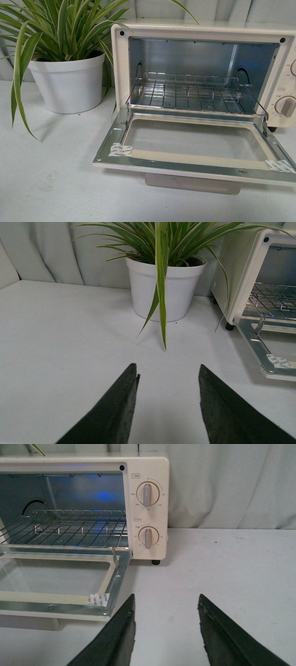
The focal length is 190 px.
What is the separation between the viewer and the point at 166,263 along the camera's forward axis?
298 mm

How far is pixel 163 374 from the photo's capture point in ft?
0.970

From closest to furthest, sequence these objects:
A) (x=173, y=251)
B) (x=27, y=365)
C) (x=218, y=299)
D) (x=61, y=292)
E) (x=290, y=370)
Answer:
(x=290, y=370) → (x=27, y=365) → (x=173, y=251) → (x=218, y=299) → (x=61, y=292)

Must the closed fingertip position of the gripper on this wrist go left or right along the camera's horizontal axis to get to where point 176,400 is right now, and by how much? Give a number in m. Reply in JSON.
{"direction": "right", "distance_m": 0.031}

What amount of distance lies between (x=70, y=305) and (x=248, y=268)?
42.0cm

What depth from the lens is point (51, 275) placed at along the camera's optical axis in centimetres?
60.2

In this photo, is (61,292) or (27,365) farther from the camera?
(61,292)

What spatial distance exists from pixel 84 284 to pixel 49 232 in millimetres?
169

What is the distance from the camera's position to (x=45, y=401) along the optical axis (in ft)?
0.797

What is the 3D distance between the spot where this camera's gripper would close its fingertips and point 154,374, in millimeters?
197

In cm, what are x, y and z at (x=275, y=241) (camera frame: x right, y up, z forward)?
(20.0, 14.7, 28.8)

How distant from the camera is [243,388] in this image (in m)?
0.279

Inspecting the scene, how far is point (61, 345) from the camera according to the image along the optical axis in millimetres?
346

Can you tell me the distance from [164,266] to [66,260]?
395 millimetres

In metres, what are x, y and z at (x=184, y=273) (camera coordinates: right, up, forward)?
(0.069, 0.118, 0.351)

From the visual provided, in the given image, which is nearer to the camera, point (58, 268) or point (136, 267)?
point (136, 267)

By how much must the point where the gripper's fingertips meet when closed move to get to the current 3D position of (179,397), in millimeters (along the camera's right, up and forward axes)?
(36, -66, 157)

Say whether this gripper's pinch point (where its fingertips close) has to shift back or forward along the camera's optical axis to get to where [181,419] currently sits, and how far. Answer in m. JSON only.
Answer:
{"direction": "forward", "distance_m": 0.129}

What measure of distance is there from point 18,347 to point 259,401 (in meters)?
0.407

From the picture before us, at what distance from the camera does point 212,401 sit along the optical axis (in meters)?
0.083

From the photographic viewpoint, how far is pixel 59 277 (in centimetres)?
60.2

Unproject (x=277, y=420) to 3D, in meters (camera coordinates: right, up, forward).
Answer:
(0.169, -0.111, 0.238)

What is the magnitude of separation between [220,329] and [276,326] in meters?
0.109

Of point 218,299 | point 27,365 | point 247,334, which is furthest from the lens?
point 218,299

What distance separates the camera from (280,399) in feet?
0.874

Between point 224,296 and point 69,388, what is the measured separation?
36.8cm

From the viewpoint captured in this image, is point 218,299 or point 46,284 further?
point 46,284
